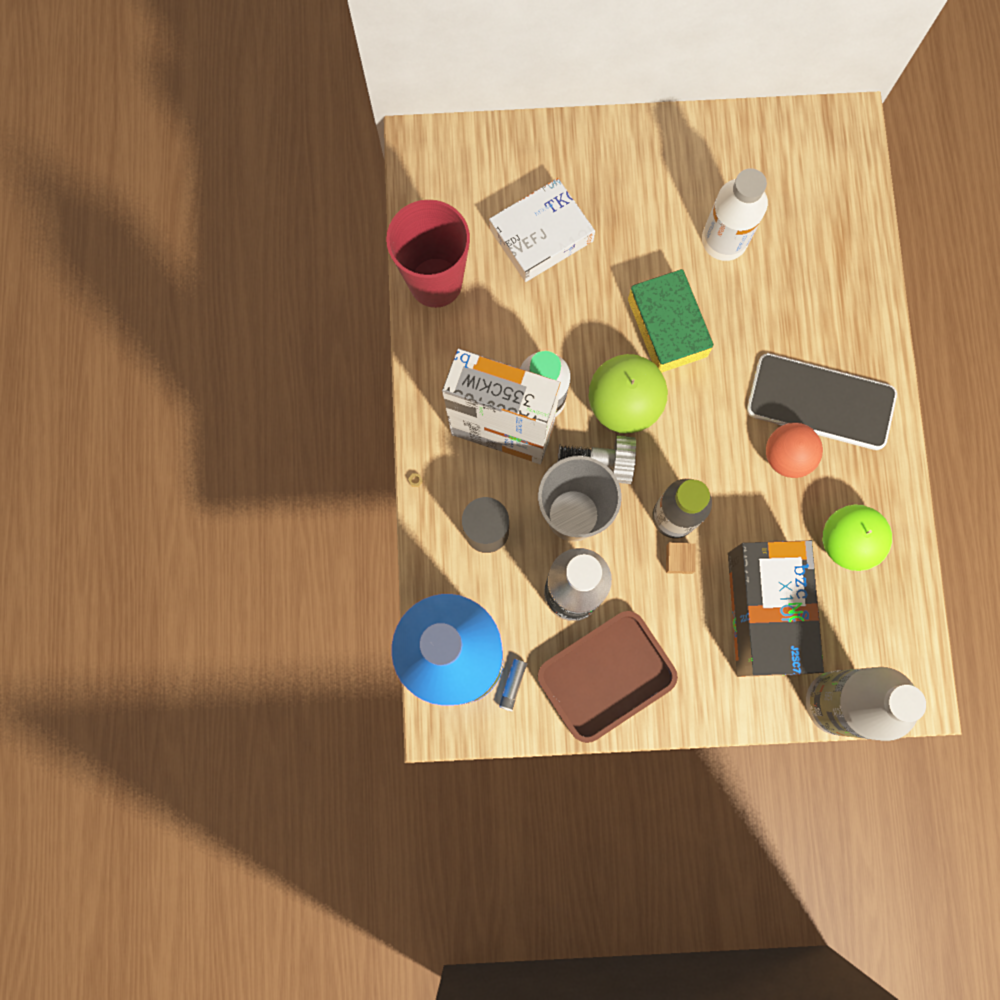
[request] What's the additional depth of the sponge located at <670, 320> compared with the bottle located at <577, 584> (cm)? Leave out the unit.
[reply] 19.3
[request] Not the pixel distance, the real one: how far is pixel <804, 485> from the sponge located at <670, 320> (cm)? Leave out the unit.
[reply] 22.0
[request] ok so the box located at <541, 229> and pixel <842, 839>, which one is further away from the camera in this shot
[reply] pixel <842, 839>
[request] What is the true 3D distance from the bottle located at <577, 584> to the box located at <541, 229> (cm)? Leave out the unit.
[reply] 42.1
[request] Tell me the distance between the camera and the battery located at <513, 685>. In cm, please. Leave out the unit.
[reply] 106.5
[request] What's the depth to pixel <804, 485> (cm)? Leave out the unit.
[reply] 111.4
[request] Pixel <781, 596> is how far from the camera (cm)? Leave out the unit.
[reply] 102.1
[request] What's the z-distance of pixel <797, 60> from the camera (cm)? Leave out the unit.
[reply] 112.8
